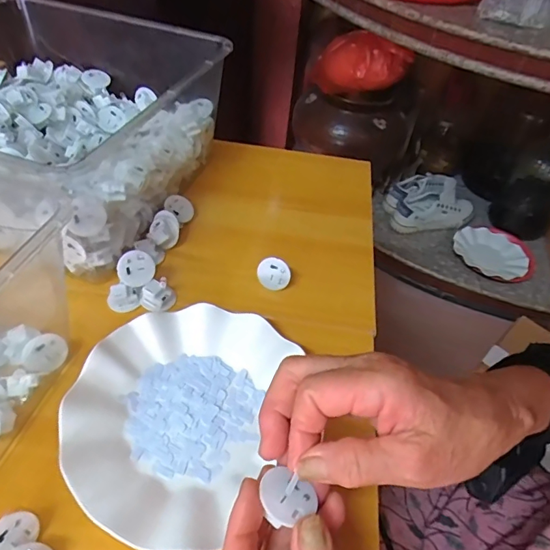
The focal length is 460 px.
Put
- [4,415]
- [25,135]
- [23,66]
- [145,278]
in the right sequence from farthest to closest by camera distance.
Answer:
[23,66] > [25,135] > [145,278] > [4,415]

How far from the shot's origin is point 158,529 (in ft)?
0.931

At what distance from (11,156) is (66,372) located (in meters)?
0.241

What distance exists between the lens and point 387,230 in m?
1.238

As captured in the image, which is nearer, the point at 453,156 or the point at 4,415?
the point at 4,415

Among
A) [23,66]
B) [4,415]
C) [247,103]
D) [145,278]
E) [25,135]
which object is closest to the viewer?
[4,415]

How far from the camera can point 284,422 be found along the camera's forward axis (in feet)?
0.856

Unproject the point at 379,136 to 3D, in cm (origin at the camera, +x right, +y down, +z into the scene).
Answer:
(27.0, -35.7, 118.2)

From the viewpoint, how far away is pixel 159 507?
0.298 m

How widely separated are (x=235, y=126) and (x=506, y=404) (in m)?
1.175

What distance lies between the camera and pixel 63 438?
0.311 metres

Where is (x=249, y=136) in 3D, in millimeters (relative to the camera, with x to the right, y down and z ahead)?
(-74, -399, 1320)

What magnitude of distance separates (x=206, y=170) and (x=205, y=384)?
11.60 inches

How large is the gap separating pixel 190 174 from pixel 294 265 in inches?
7.00

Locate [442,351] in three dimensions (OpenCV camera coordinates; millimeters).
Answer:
(404, 184, 1102)

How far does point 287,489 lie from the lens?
0.823 feet

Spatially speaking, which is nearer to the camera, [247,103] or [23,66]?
[23,66]

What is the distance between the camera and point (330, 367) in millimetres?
261

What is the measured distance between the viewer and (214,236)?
501 mm

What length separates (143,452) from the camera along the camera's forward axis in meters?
0.328

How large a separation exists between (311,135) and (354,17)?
28.6 centimetres

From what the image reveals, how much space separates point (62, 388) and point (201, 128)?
1.072ft

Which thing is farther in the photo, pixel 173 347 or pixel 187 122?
pixel 187 122
